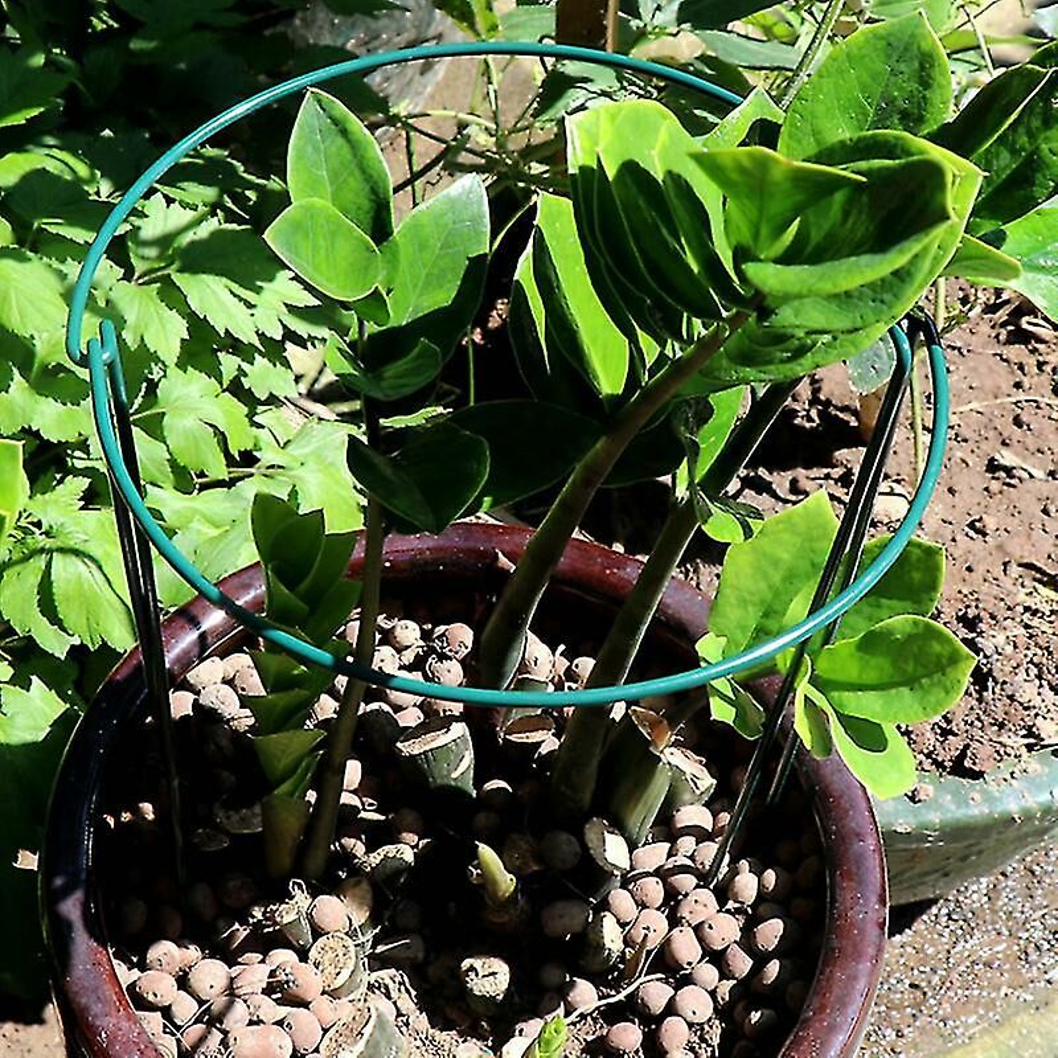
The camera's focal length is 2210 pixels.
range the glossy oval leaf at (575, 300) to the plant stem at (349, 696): 16.5 cm
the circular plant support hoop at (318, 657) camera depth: 65.3 cm
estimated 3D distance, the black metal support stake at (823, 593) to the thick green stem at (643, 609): 6.7 cm
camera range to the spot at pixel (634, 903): 86.5 cm
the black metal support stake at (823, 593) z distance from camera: 75.5 cm
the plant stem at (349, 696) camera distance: 78.0 cm
